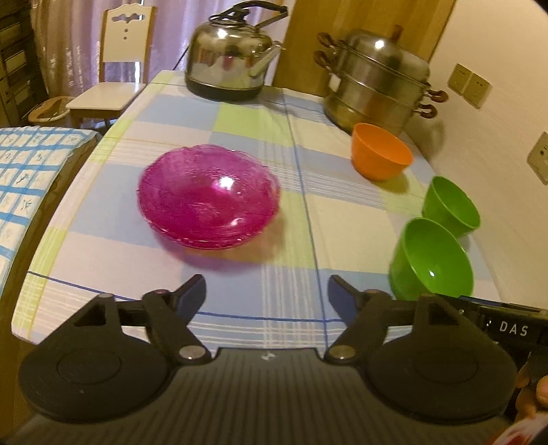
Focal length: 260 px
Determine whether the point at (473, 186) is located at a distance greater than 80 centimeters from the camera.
No
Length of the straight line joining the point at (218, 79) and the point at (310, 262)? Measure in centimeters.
Estimated: 48.1 centimeters.
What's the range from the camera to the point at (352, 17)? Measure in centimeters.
Approximately 56.1 centimeters.
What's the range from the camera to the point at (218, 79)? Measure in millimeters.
About 550 millimeters from the camera.
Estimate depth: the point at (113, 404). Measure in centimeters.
About 3.5 centimeters.
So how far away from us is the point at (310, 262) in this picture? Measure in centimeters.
I'd say 34.0 centimeters.
